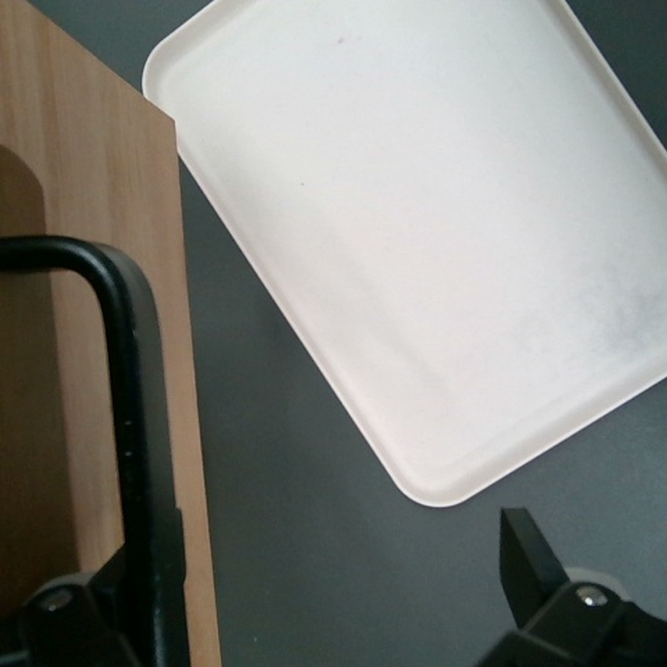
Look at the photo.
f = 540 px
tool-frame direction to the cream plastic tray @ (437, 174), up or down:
Up.
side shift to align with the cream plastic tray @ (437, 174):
Right by 0.05 m.
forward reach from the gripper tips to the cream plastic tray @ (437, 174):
0.23 m.
